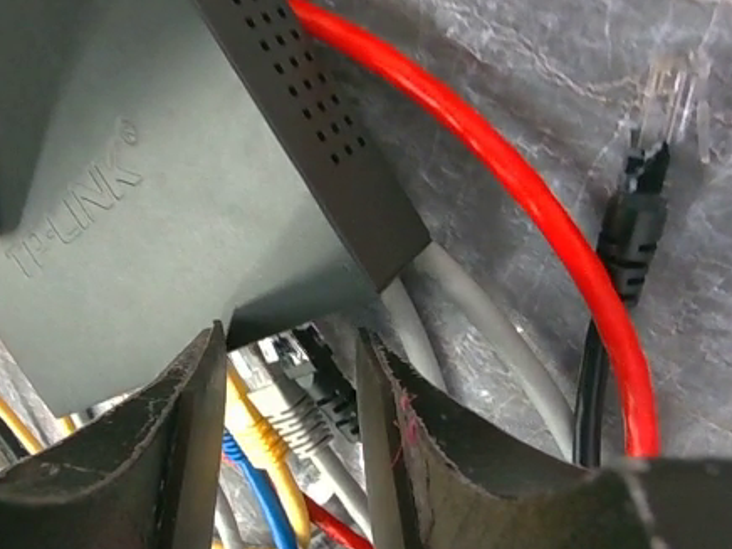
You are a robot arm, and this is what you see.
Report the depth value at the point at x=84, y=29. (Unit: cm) Approx. 12.8 cm.
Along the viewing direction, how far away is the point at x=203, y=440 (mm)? Approx. 112 mm.
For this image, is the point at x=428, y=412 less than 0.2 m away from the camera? Yes.
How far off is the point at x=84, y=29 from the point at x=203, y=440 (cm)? Approx. 8.6 cm.
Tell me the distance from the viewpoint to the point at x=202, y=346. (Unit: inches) Approx. 5.1 in.
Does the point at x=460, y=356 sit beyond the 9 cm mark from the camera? Yes.
